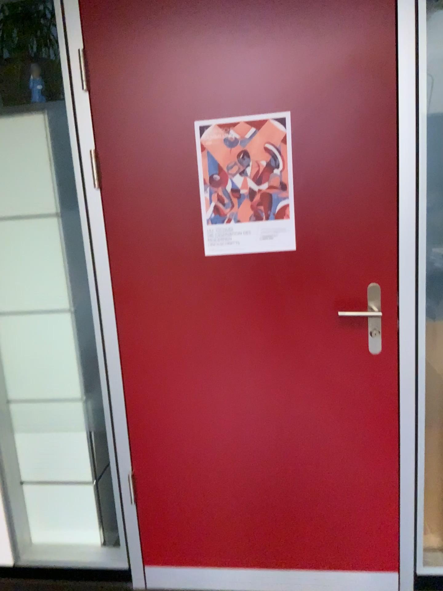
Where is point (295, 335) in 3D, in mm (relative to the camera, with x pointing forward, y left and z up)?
(1633, -247, -151)

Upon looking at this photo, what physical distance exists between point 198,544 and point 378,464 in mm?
726

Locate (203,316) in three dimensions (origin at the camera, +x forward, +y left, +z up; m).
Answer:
(1.66, 0.06, -0.09)

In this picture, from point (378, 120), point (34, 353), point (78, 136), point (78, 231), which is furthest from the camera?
point (34, 353)

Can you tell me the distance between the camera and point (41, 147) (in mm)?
1729

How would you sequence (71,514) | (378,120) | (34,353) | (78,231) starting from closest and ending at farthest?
(378,120)
(78,231)
(34,353)
(71,514)

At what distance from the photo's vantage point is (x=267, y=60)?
1.48 m

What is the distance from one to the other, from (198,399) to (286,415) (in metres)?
0.31

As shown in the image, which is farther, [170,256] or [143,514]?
[143,514]

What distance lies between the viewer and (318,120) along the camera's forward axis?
150 cm

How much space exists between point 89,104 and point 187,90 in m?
0.32

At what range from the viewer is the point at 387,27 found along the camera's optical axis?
4.68 ft

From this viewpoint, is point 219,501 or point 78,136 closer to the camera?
point 78,136

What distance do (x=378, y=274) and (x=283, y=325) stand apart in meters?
0.34

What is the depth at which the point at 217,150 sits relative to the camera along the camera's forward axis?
1549mm

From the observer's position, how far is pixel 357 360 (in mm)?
1624

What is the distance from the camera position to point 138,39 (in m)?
1.51

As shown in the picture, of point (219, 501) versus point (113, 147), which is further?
point (219, 501)

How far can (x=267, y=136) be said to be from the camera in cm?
152

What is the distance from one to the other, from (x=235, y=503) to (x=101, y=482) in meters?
0.59

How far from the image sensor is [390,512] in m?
1.70

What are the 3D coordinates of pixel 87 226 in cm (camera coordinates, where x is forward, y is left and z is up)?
(165, 44, 21)

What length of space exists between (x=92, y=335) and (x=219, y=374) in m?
0.50
